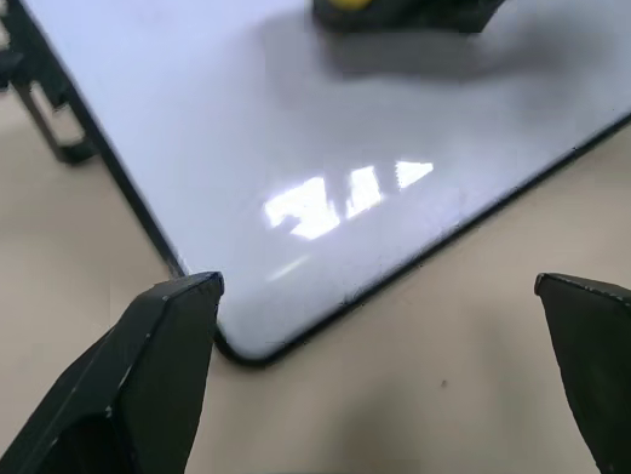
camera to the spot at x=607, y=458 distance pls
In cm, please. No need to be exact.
Its depth is about 7 cm.
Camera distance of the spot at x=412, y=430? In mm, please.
Looks like 128 mm.
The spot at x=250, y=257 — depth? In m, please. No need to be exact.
That's 0.16 m.
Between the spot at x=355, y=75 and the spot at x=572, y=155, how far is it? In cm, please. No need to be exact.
roughly 10 cm
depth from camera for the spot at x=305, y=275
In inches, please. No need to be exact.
Approximately 6 in.
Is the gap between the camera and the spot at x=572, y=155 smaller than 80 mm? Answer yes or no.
no
